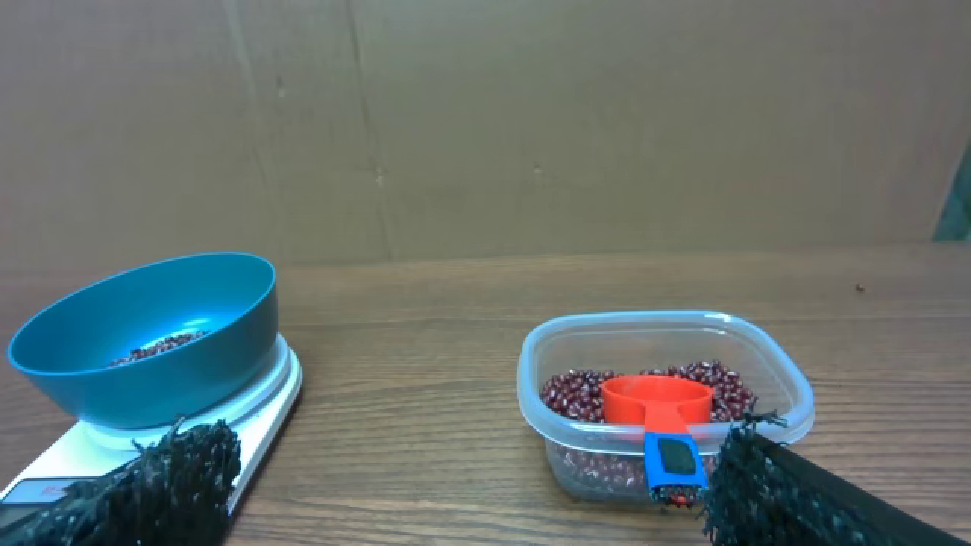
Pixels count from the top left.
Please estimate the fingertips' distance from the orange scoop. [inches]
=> 8.0 inches
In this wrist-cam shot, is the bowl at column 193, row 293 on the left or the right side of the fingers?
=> Left
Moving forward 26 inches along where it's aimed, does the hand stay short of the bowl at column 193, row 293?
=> No
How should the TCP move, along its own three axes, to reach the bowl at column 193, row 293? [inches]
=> Left by 10.0 inches, down by 4.9 inches and forward by 12.1 inches
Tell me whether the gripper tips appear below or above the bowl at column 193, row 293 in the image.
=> Below
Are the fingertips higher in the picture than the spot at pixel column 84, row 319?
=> No
